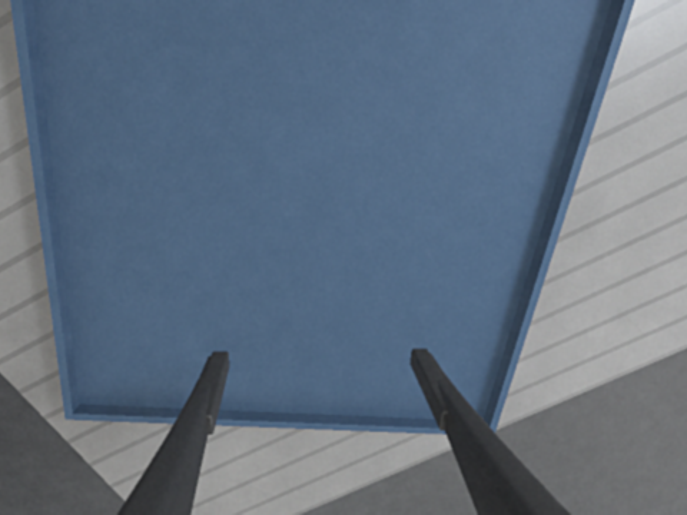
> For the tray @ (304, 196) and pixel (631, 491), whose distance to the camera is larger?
I think pixel (631, 491).
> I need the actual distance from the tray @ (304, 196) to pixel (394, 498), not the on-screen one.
Around 160 cm.
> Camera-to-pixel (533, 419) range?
It's about 145 cm away.
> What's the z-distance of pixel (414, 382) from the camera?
It's about 28 cm away.
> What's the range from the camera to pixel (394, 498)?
It's 149 cm away.
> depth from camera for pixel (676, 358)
Looks like 145 cm.
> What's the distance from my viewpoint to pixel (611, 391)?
Pixel (611, 391) sits about 146 cm away.
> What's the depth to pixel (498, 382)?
Somewhere near 29 cm.
